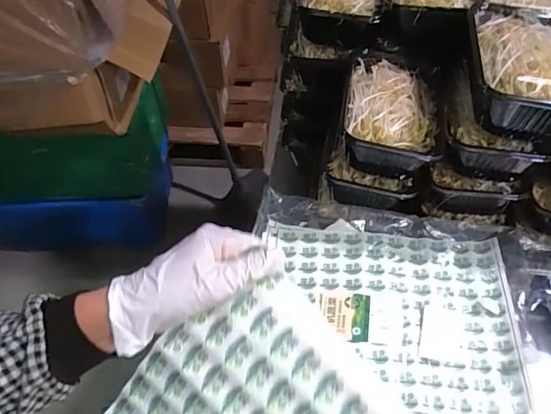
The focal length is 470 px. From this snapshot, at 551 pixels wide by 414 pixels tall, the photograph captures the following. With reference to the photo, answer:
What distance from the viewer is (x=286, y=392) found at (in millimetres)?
335

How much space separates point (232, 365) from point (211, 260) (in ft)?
0.250

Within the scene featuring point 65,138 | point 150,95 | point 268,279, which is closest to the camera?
point 268,279

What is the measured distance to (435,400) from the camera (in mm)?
482

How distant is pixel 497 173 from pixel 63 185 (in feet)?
4.167

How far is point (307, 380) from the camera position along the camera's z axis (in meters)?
0.333

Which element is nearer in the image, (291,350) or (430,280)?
(291,350)

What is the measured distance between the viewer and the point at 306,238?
0.609 meters

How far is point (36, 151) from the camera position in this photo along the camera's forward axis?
1369mm

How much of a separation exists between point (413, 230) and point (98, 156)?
1048 millimetres

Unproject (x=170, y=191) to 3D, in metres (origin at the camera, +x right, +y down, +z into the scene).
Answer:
(-0.401, -0.062, 1.831)

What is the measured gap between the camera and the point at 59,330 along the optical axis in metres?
0.363

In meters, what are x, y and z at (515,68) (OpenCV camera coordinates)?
(0.246, -0.142, 0.474)

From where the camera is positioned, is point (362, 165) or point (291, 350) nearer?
point (291, 350)

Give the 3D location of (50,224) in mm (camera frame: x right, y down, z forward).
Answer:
(-740, 56, 1593)

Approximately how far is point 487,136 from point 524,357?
23.7 centimetres

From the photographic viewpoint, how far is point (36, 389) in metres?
0.356

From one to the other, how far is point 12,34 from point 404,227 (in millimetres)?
865

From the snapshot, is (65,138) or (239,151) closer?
(65,138)

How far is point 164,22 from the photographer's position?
49.67 inches

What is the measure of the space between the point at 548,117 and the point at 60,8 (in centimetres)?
89.9

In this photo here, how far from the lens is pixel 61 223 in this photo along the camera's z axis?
160.3 cm

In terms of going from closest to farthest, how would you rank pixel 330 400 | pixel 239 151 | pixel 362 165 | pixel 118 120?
1. pixel 330 400
2. pixel 362 165
3. pixel 118 120
4. pixel 239 151
